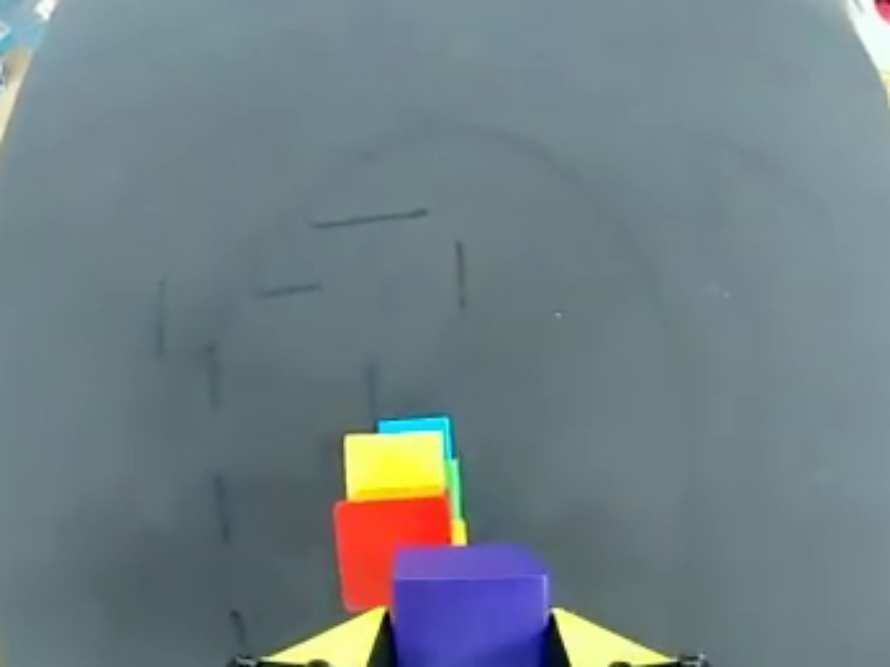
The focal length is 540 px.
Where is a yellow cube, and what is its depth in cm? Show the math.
Pixel: (386, 465)
Endpoints: (344, 467), (444, 463)
Size in the image = √((444 - 344)² + (467 - 463)²) = 100 px
True size ≈ 3.1 cm
Depth = focal length · true size / size in the image = 540 · 3.1 / 100 = 16.7 cm
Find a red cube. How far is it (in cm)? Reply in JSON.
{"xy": [375, 529], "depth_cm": 13.4}
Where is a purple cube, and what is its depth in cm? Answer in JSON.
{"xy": [468, 604], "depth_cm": 9.5}
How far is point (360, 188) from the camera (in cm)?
26.0
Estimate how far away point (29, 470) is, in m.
0.248
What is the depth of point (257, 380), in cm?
25.4
